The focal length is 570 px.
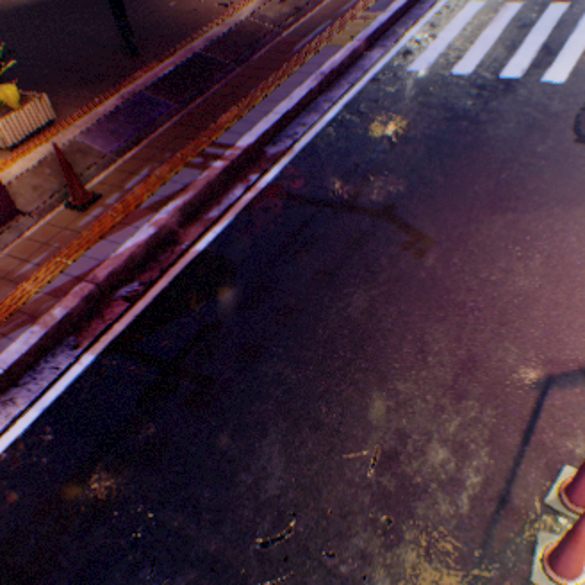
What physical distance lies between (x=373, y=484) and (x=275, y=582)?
3.52 ft

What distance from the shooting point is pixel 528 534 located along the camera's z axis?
3904 millimetres

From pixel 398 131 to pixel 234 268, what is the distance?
3520 millimetres

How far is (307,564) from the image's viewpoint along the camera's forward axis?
13.2 feet

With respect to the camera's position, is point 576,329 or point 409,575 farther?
point 576,329

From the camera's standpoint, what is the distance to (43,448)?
208 inches

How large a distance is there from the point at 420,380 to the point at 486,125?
4748 millimetres

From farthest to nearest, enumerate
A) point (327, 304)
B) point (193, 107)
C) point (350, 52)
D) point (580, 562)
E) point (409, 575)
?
1. point (350, 52)
2. point (193, 107)
3. point (327, 304)
4. point (409, 575)
5. point (580, 562)

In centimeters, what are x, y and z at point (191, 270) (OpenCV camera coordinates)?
(-119, -22, 695)

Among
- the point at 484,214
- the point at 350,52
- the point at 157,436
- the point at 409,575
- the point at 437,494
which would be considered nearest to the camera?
the point at 409,575

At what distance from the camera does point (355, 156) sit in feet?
27.2

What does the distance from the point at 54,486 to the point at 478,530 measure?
3.60m

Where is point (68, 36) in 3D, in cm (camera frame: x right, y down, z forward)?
(-475, -535, 1319)

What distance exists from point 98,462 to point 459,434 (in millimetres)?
3185

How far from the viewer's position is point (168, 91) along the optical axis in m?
10.1

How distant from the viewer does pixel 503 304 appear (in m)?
5.67

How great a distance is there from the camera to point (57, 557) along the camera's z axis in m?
4.41

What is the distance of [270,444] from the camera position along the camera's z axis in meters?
4.88

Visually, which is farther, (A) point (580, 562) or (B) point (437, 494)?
(B) point (437, 494)

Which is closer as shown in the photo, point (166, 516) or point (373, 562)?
point (373, 562)

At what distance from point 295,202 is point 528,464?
4.57 metres

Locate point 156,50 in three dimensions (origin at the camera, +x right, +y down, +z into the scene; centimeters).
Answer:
(-256, -450, 1164)

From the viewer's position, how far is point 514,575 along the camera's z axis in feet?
12.2
